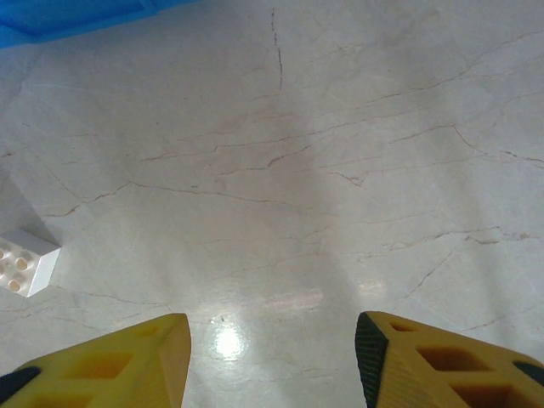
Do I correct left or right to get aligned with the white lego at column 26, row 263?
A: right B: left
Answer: B
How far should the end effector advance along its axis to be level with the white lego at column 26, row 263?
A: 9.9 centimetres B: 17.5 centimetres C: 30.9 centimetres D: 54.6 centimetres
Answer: A
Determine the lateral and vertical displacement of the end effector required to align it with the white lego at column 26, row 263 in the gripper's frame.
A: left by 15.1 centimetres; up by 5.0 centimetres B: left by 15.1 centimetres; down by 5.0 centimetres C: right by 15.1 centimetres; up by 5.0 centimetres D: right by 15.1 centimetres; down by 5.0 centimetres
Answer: B
